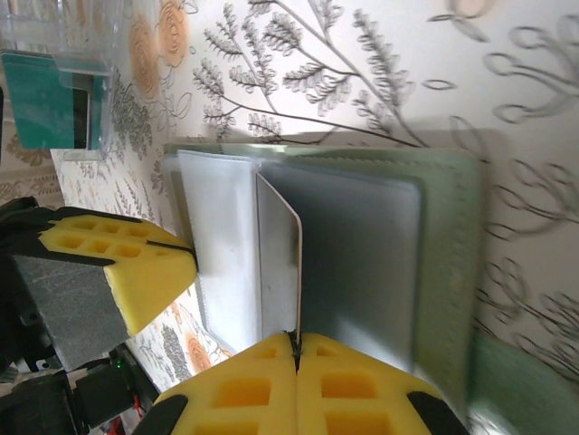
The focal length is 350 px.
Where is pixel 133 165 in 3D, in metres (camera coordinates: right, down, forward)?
(-0.113, -0.037, 0.249)

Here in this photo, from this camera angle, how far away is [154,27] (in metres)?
0.169

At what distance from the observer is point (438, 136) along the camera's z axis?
76 mm

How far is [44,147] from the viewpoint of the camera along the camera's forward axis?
10.99 inches

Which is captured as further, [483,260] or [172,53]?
[172,53]

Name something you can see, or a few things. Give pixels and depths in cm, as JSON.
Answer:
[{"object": "card", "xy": [279, 263], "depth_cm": 12.1}]

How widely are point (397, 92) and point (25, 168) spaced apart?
0.731 metres

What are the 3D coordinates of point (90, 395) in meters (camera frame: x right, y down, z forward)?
(-0.242, 0.213, 0.418)

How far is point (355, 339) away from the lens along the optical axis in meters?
0.106

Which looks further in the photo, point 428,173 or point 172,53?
point 172,53

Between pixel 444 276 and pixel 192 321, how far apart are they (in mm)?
193

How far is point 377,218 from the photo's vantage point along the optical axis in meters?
0.090

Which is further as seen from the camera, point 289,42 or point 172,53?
point 172,53

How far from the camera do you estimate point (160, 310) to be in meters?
0.157

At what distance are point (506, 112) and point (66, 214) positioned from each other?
181mm

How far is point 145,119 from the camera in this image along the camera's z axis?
0.685ft

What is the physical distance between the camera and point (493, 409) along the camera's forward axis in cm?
8.2

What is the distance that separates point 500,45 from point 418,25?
1.8 centimetres
